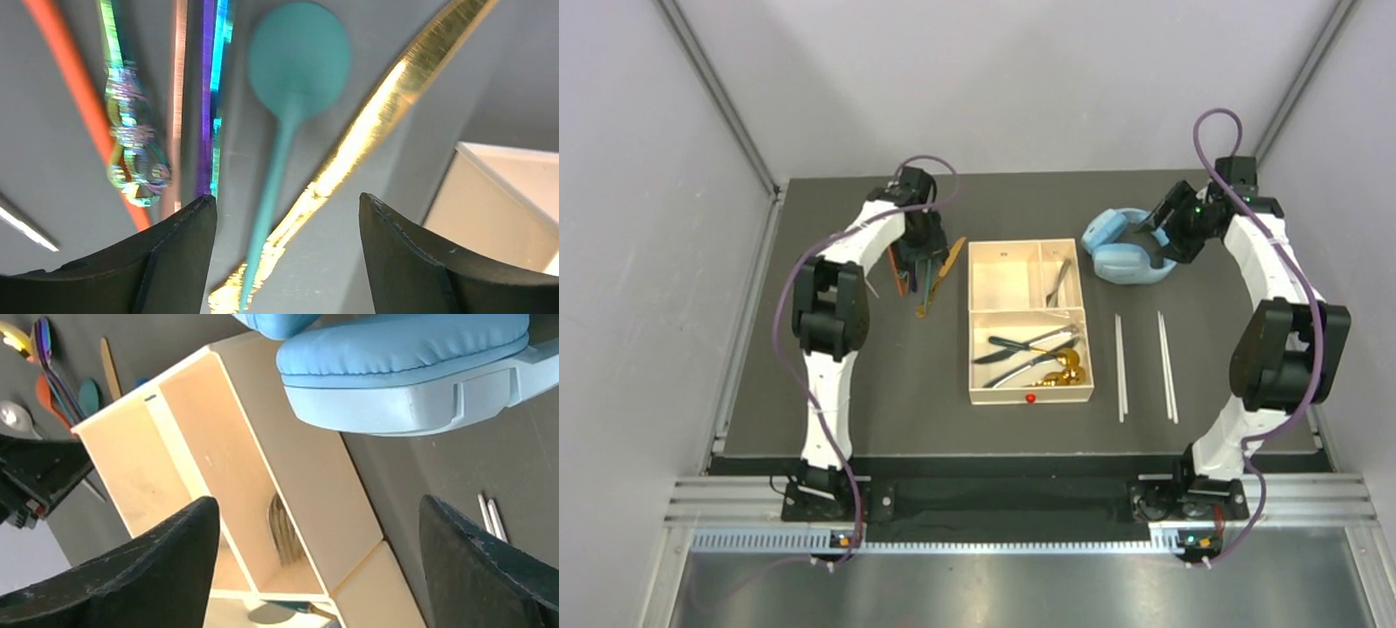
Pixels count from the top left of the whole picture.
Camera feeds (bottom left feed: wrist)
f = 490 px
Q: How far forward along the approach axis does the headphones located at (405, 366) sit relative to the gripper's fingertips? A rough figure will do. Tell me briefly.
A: The headphones located at (405, 366) are 57 millimetres ahead.
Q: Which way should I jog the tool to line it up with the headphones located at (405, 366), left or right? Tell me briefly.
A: Right, judging by the image.
